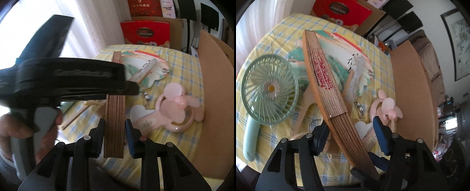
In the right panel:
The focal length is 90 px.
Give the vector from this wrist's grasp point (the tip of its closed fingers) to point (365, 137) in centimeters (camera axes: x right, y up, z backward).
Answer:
(2.3, -4.1, -1.6)

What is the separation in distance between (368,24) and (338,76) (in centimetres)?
55.1

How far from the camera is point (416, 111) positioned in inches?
7.42

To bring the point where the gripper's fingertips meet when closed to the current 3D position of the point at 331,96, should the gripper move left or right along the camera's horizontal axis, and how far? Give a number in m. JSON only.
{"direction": "left", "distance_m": 0.022}

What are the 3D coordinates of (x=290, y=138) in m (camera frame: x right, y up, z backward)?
(-0.084, -0.059, -0.089)

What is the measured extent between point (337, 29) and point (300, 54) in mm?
139

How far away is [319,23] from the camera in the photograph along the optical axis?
175 mm

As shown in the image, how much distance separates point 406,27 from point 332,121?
0.951 metres

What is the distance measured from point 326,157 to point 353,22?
579 mm

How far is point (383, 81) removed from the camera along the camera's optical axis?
0.773 feet

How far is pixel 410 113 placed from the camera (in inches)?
7.98

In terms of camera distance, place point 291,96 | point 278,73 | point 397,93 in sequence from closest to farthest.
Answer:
point 278,73 < point 291,96 < point 397,93

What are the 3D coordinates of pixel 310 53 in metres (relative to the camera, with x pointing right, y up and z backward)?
(-0.053, 0.053, -0.099)

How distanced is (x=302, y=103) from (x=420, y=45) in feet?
3.737

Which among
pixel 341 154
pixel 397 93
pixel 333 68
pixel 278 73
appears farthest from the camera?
pixel 397 93

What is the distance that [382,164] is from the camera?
0.090 metres

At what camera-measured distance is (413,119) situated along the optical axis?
0.187m

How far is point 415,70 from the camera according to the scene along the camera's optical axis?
0.717 ft

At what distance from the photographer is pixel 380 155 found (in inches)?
6.18

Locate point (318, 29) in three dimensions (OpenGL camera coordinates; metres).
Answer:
(-0.083, 0.160, -0.167)

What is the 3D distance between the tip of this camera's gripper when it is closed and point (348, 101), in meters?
0.031

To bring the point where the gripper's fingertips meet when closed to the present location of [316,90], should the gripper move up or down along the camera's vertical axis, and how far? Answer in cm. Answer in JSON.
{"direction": "up", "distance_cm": 3.9}

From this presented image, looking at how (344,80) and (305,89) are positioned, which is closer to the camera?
(305,89)

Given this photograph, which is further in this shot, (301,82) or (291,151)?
(301,82)

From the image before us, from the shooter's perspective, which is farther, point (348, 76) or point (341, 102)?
point (348, 76)

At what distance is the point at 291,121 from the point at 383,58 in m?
0.308

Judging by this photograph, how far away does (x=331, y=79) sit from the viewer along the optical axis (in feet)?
0.347
